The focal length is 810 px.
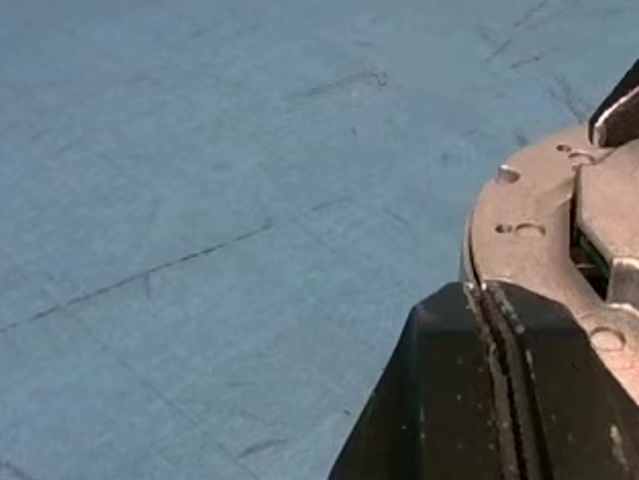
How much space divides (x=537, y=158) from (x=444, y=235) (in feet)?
0.163

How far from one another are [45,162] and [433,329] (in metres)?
0.169

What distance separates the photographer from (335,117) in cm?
24.3

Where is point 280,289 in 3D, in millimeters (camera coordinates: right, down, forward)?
(-8, 11, 184)

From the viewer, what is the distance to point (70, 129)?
238 mm

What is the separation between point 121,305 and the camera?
0.181m

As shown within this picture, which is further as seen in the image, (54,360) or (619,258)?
(54,360)

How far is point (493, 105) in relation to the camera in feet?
0.820

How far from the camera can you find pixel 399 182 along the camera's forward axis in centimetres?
21.6

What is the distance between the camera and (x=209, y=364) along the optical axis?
0.167 m

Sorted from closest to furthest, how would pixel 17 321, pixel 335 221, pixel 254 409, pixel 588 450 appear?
pixel 588 450 → pixel 254 409 → pixel 17 321 → pixel 335 221

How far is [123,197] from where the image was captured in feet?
0.695

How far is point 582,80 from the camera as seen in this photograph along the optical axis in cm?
26.5

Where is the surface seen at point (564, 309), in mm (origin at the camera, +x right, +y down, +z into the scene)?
(28, 8, 89)

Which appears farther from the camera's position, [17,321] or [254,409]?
[17,321]

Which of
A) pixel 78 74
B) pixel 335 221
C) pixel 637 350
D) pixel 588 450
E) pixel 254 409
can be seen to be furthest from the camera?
pixel 78 74

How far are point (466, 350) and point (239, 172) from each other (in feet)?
0.490

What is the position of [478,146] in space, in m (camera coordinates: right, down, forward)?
(0.046, -0.027, 0.230)

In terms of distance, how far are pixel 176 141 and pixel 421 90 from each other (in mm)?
79

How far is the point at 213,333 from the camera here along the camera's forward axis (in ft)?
0.569

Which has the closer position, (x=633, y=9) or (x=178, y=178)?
(x=178, y=178)

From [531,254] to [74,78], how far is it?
0.180 m

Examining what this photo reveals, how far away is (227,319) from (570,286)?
3.10 inches
